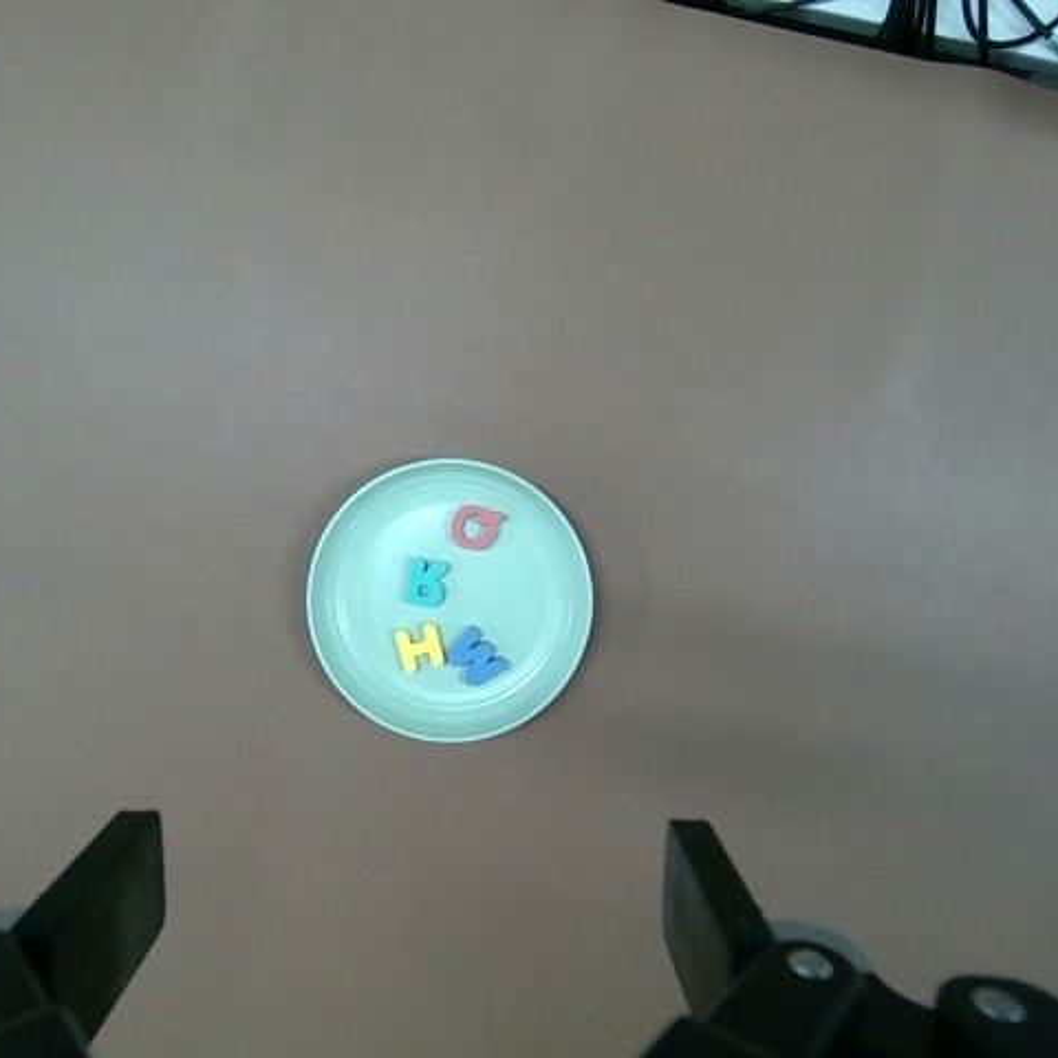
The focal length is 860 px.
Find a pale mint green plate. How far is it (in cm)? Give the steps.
Location: (519, 589)
Edges: (307, 600), (591, 600)
Span in the image = 591 - 307 = 284 px
Real span ≈ 19.9 cm
Depth = focal length · real span / span in the image = 860 · 19.9 / 284 = 60.3 cm
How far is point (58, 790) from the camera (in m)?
0.638
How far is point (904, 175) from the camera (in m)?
0.594
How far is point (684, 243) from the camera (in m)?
0.600
